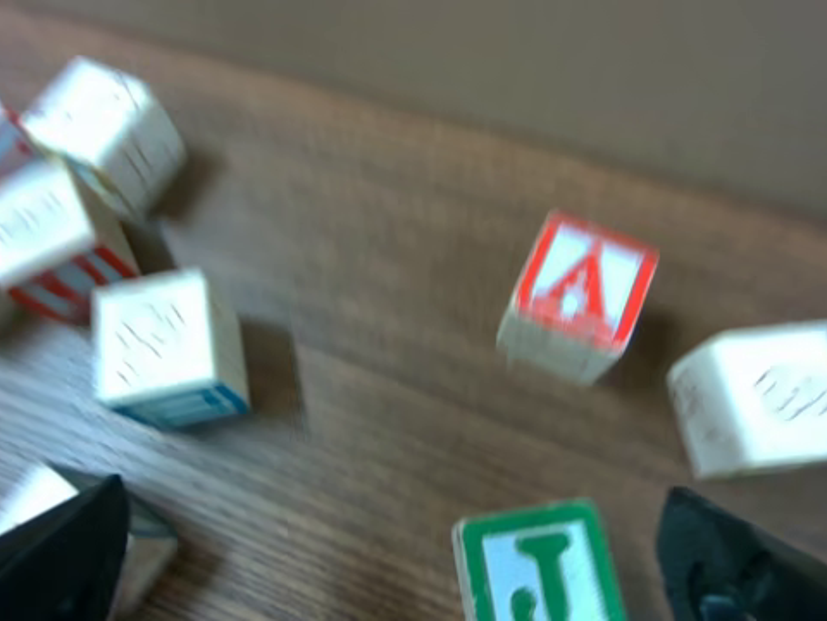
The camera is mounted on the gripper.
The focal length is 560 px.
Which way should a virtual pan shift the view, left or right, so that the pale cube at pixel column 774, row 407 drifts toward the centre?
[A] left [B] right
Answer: [B] right
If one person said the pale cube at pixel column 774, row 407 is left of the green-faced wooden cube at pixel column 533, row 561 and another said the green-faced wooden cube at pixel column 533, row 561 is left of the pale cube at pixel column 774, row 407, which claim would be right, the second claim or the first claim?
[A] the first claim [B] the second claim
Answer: [B] the second claim
